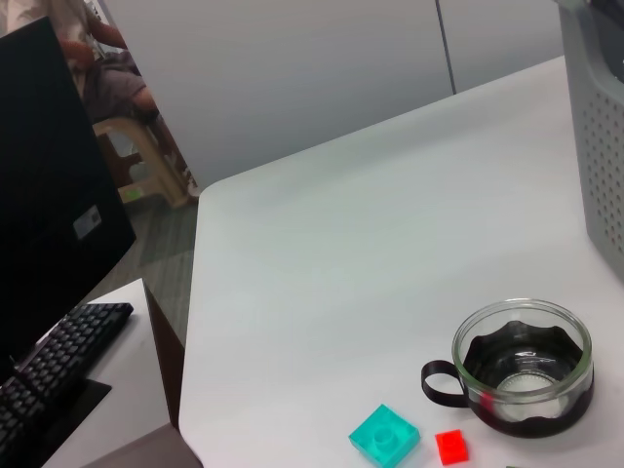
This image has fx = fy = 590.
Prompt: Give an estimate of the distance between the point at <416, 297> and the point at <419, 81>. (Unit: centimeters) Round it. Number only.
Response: 40

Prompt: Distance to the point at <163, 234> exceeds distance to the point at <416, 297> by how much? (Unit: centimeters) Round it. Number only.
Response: 174

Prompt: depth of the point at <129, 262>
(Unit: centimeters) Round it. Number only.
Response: 211

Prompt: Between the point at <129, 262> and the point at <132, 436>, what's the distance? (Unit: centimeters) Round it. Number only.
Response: 147

